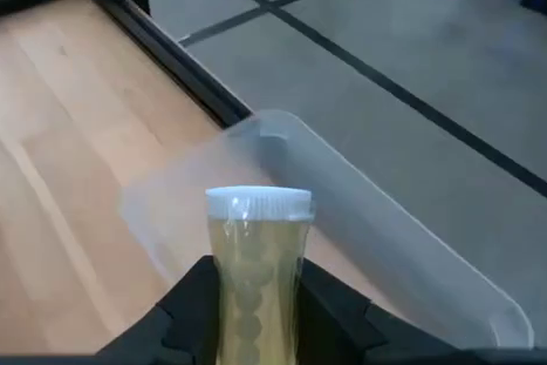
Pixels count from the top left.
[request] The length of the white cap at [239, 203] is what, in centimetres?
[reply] 2.7 cm
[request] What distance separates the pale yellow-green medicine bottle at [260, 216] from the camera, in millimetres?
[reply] 93 mm
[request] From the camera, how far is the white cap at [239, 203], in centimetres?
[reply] 9.5 cm
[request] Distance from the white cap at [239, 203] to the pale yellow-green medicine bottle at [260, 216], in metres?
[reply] 0.006 m
